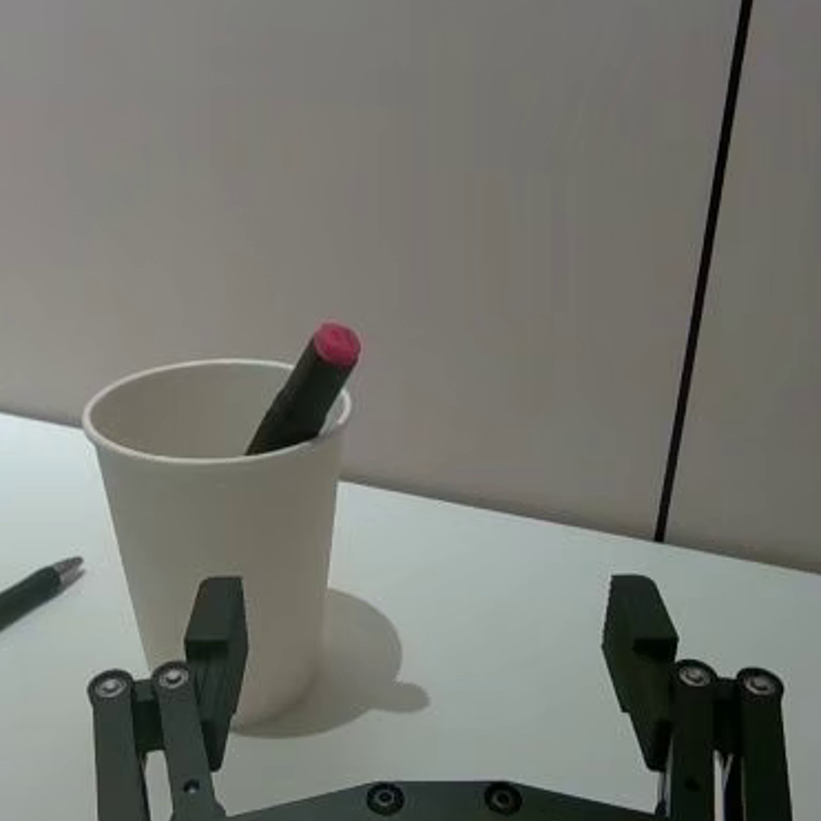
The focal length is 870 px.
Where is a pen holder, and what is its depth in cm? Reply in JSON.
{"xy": [202, 510], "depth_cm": 26.3}
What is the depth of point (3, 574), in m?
0.397
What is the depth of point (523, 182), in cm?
39.3
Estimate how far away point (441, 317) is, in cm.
43.3
